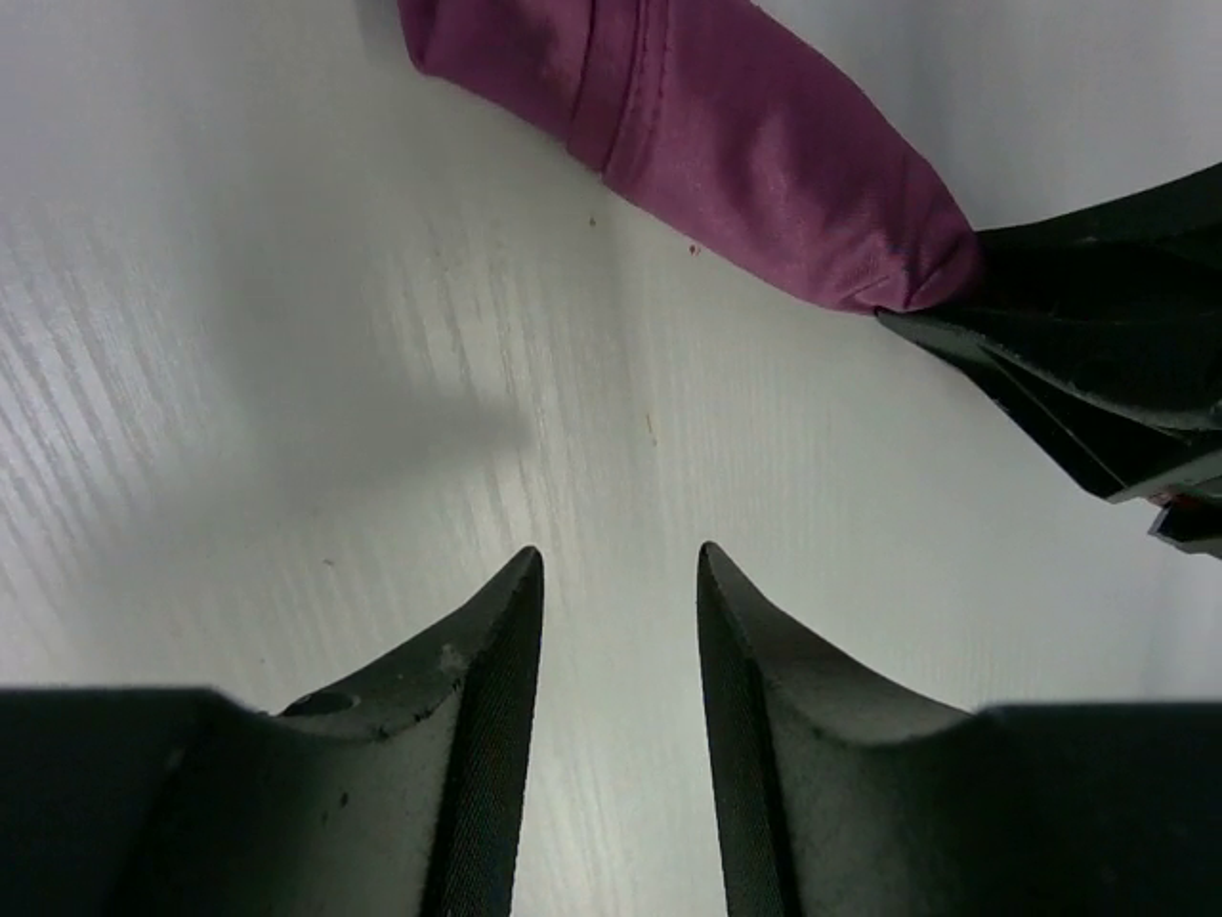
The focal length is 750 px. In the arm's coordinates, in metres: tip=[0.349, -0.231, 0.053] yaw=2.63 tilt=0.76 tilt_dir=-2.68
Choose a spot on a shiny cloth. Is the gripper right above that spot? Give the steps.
Shiny cloth: at (707, 115)
Spot straight below the gripper: (531, 494)
Offset right in the image: about 0.028 m
Offset up in the image: about 0.085 m
Image right, in the arm's axes = (cos(yaw), sin(yaw)) = (cos(2.63), sin(2.63)) = (-0.872, 0.490)
Image up, in the arm's axes = (-sin(yaw), cos(yaw)) = (-0.490, -0.872)
Move = offset right * image right + offset up * image up = 0.028 * (-0.872, 0.490) + 0.085 * (-0.490, -0.872) = (-0.066, -0.060) m
Target = tip + move = (0.349, -0.231) + (-0.066, -0.060) = (0.283, -0.291) m
Length of the move = sqrt((-0.066)^2 + (-0.060)^2) = 0.089 m
Lined up (within 0.02 m)? 0.089 >= 0.02, so no
